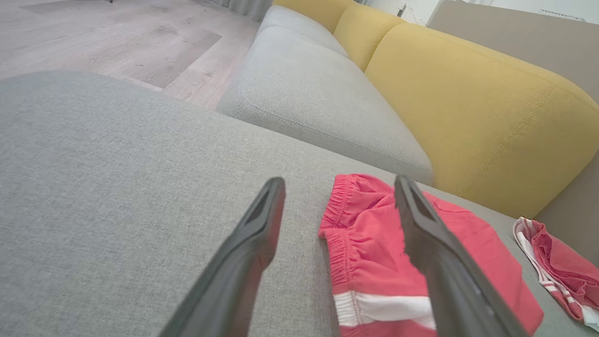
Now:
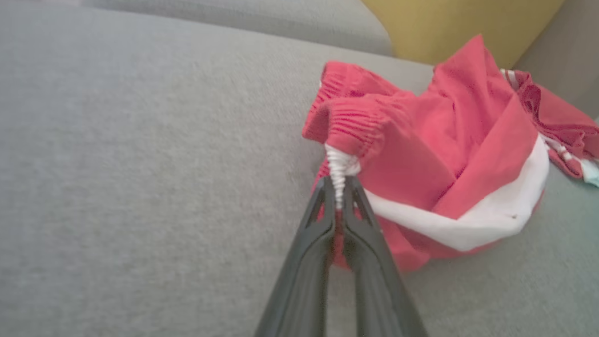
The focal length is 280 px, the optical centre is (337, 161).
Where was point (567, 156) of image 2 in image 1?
[570, 300]
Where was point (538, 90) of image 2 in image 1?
[550, 239]
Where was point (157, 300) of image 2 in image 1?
[294, 313]
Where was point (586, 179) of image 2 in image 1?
[585, 323]
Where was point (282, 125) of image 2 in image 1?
hidden
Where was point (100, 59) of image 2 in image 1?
[261, 164]
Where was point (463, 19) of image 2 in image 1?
[496, 167]
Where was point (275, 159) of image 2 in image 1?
hidden
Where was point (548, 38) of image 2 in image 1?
[573, 193]
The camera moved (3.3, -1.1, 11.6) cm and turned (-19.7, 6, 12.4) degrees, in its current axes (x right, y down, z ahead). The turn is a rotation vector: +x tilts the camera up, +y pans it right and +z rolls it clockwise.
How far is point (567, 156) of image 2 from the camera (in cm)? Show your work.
In image 1: (570, 300)
Lens distortion: too large to triangulate
Depth by eye ~ 29.4 cm
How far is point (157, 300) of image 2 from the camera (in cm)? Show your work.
In image 1: (294, 313)
Lens distortion: small
With the camera's turn undone = (294, 313) rotated by (19.7, -6, -12.4) degrees = (291, 214)
Shift in x = 291 - 157 = 134 px
Pixels from centre = 291 - 337 = -46 px
Depth = (focal length * move right - pixels from centre * move ahead) / shift = (280 * 3.3 - (-46) * 11.6) / 134 = (924 - (-533.6)) / 134 = 1457.6 / 134 = 10.9 cm
